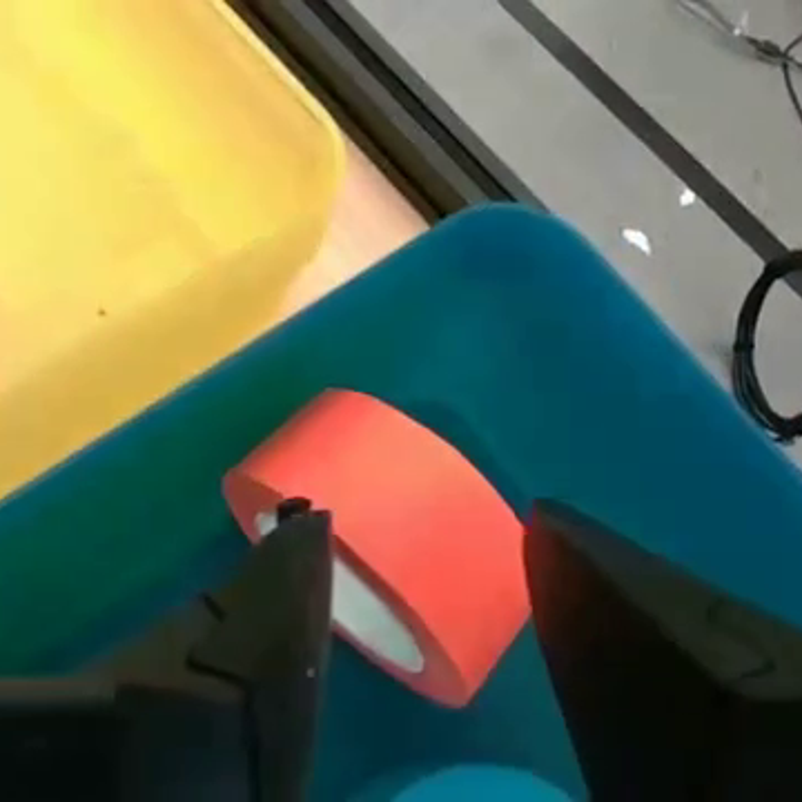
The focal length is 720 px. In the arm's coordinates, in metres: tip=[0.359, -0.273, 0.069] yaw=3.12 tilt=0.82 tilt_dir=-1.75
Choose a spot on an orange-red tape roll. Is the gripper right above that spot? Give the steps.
Orange-red tape roll: pixel (388, 524)
Spot straight below the gripper: (419, 535)
Offset right in the picture: about -0.005 m
Offset up in the picture: about 0.001 m
Picture right, in the arm's axes = (cos(yaw), sin(yaw)) = (cos(3.12), sin(3.12)) = (-1.000, 0.022)
Picture up, in the arm's axes = (-sin(yaw), cos(yaw)) = (-0.022, -1.000)
Move = offset right * picture right + offset up * picture up = -0.005 * (-1.000, 0.022) + 0.001 * (-0.022, -1.000) = (0.005, -0.001) m
Target = tip + move = (0.359, -0.273) + (0.005, -0.001) = (0.364, -0.274) m
Distance to move = sqrt(0.005^2 + (-0.001)^2) = 0.005 m
Lined up (within 0.02 m)? 0.005 < 0.02, so yes
